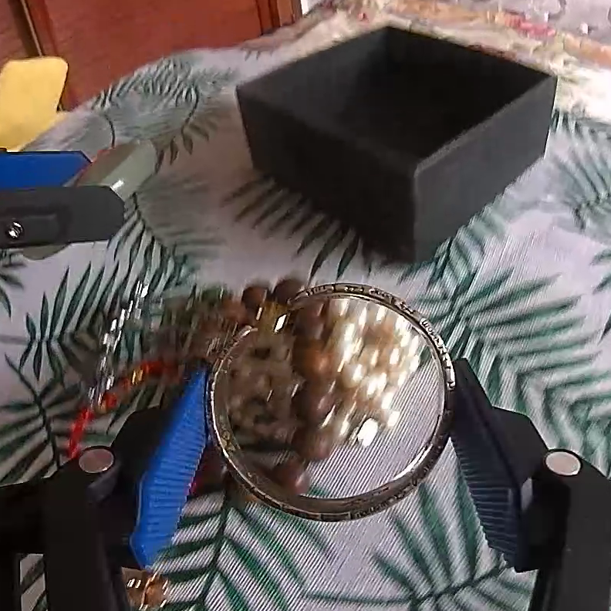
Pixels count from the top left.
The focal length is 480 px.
Q1. Which direction, right or left, would a camera pan that heads toward the black box seen at (x=402, y=132)?
A1. Right

Q2. If this image were split down the middle into two tiles, which tile would hold the part of the black box seen at (x=402, y=132), left or right?
A2. Right

